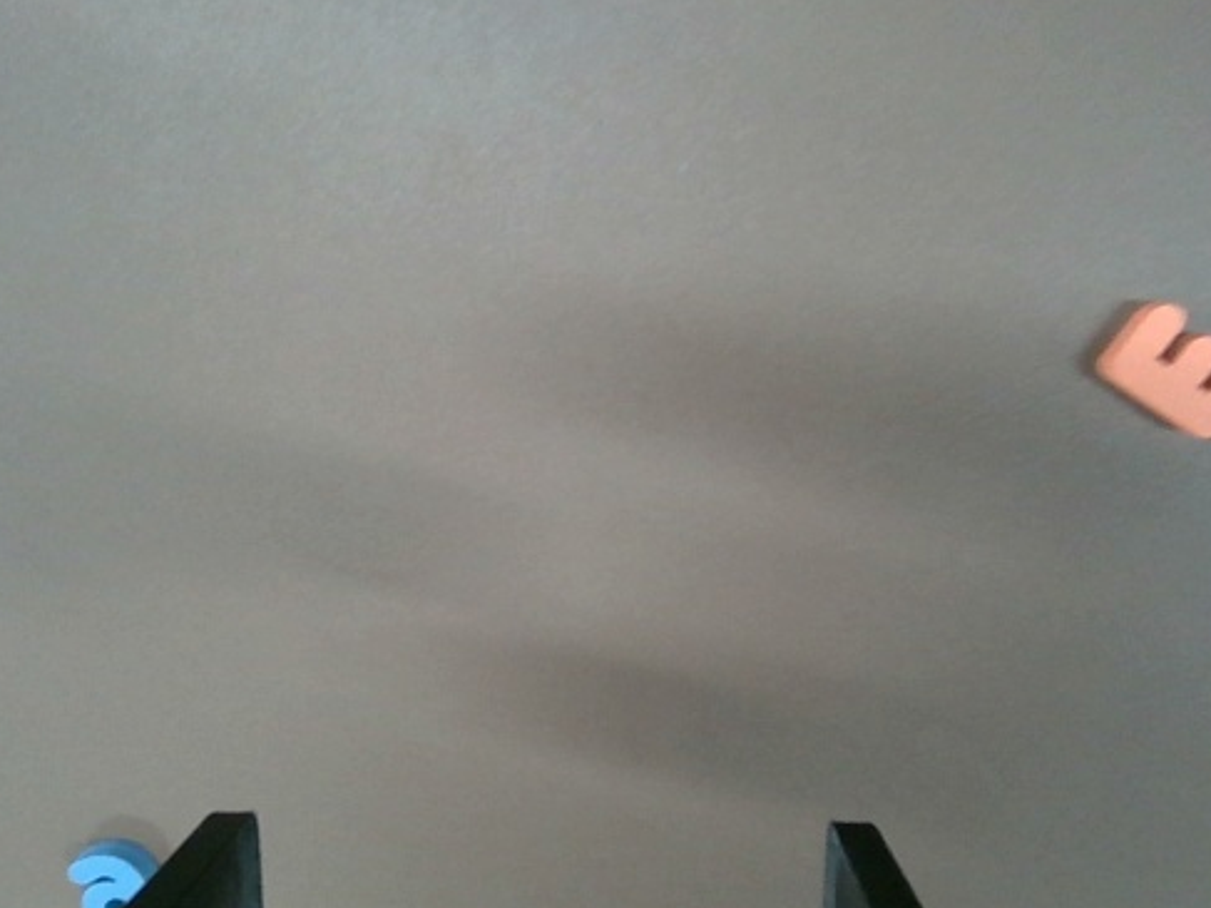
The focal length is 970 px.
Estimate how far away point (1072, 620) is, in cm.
24.8
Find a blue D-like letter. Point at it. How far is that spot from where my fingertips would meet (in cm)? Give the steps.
Where the fingertips would meet: at (544, 867), depth ~ 16.4 cm
Blue D-like letter: at (113, 871), depth ~ 28.6 cm
Ahead = object depth - fingertip depth = 28.6 - 16.4 = 12.2 cm
Right of the fingertips ~ -13.7 cm
Down from the fingertips ~ 4.8 cm
Straight-line distance = sqrt(ahead**2 + right**2 + down**2) = sqrt(12.2**2 + (-13.7)**2 + 4.8**2) = 19.0 cm
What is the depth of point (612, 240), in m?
0.23
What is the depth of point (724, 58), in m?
0.22
